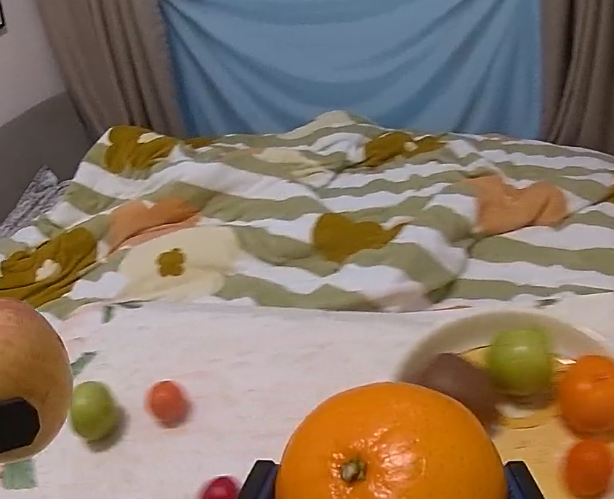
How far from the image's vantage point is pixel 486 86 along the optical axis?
4.502ft

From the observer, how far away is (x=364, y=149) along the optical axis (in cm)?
119.6

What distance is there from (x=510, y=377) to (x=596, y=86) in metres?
1.212

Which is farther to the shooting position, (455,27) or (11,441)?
(455,27)

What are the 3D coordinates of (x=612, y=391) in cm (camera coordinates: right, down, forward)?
(20.2, 8.6, 23.6)

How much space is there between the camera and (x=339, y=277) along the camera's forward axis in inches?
27.38

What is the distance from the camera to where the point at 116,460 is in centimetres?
33.7

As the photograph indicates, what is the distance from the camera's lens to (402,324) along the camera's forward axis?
1.325 feet

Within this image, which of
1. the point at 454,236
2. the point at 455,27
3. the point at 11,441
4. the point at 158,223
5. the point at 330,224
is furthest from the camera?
the point at 455,27

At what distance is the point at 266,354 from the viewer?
404 mm

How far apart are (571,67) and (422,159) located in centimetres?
58.1

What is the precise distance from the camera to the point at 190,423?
0.353 m

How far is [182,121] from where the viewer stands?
1637mm

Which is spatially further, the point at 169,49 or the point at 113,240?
the point at 169,49

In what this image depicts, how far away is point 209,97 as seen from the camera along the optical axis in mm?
1692

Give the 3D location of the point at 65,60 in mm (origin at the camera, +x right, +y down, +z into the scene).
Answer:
(-983, -811, 1494)

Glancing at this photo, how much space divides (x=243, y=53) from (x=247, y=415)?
59.46 inches

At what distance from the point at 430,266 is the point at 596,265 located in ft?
1.027

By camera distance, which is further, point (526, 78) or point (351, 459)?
point (526, 78)

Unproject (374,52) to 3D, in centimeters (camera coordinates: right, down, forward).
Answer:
(19.9, -69.2, 143.1)

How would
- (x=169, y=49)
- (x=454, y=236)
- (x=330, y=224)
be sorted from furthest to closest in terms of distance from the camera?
(x=169, y=49) > (x=330, y=224) > (x=454, y=236)

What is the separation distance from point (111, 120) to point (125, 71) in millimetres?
224

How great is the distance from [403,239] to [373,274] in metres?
0.105
